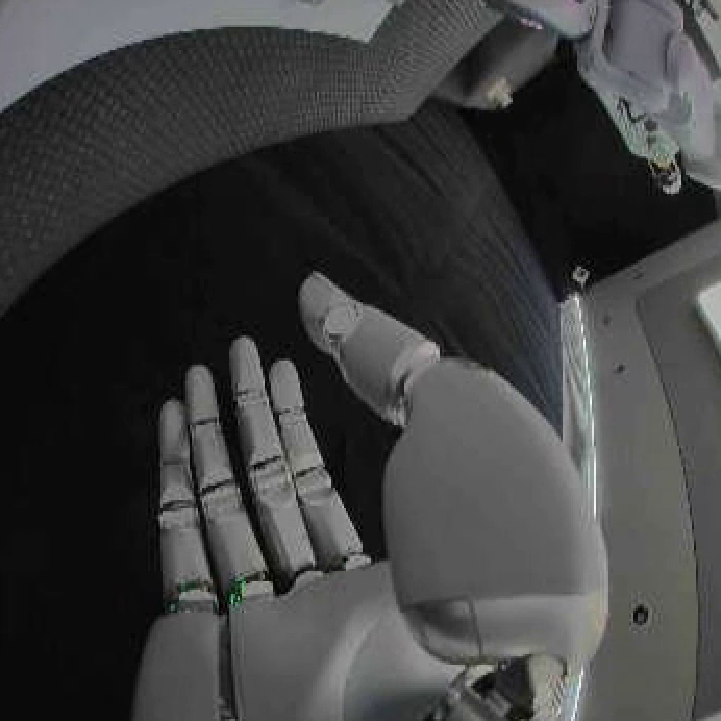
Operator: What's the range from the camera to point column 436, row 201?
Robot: 1160 millimeters
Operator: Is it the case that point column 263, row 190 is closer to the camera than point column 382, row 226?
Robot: Yes
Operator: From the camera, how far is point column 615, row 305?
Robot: 1826 millimeters
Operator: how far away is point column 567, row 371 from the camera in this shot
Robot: 1799 millimeters
